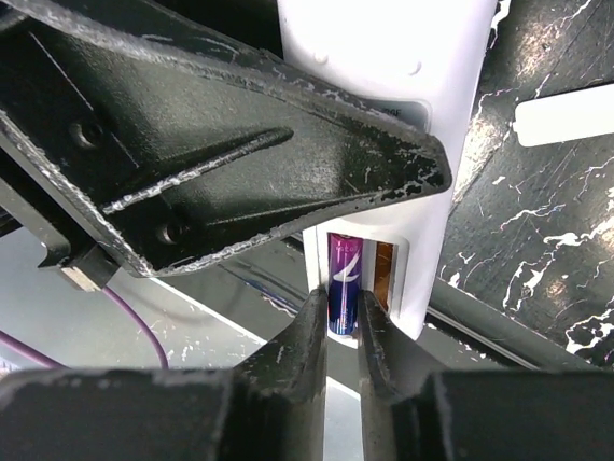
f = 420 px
the purple battery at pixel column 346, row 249 left-right offset from the fingertips (cm; count right as positive) ... +0.1
